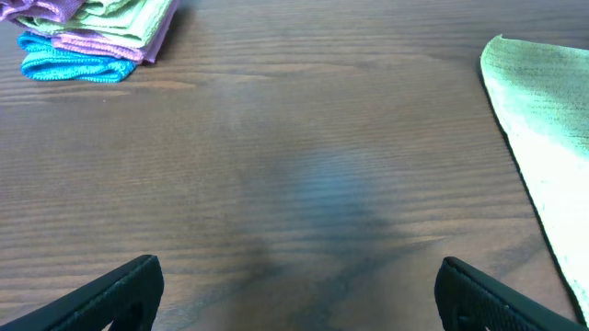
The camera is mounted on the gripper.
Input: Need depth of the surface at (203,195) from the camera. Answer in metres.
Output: The camera is 0.218 metres from the surface at (203,195).
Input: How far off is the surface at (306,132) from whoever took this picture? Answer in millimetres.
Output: Maybe 251 millimetres.
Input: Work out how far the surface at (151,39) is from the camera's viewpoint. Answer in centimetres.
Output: That's 27.4 centimetres.
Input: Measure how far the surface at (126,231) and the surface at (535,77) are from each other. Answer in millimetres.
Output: 382 millimetres
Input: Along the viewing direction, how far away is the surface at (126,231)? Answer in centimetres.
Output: The depth is 20.2 centimetres.
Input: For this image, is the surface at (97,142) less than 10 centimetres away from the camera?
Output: No.
